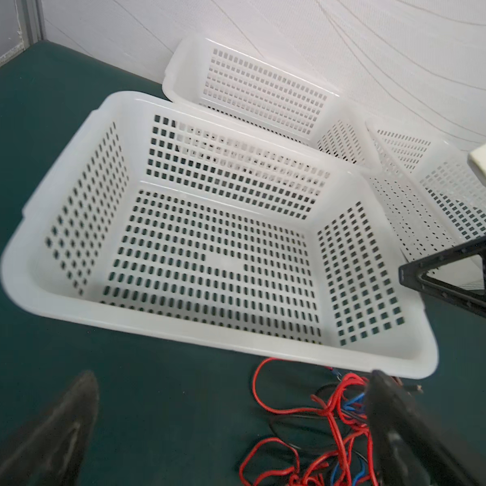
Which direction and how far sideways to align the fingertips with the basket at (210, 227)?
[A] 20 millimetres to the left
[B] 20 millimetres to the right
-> A
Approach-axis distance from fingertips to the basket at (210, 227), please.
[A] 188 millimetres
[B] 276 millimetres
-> B
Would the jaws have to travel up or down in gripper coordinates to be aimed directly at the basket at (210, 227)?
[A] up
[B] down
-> B
